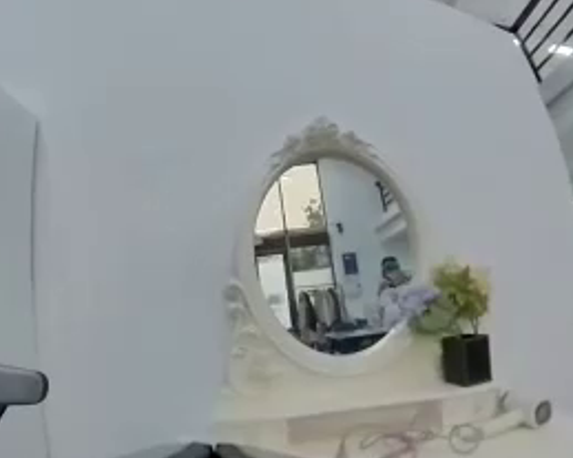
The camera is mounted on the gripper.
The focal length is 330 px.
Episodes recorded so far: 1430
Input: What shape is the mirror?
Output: Oval
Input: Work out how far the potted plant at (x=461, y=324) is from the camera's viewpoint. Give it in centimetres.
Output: approx. 85.1cm
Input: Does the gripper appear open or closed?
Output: It appears closed
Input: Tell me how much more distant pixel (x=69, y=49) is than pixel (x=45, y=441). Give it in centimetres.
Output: approx. 35.8cm
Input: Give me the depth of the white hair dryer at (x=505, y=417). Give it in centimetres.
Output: approx. 66.4cm
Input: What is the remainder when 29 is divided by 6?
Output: The remainder is 5.
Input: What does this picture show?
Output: It shows a white vanity against a pale wall, with an ornate mirror, flowers in a dark pot and a hair dryer with a cord.
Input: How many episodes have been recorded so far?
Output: 1430 episodes
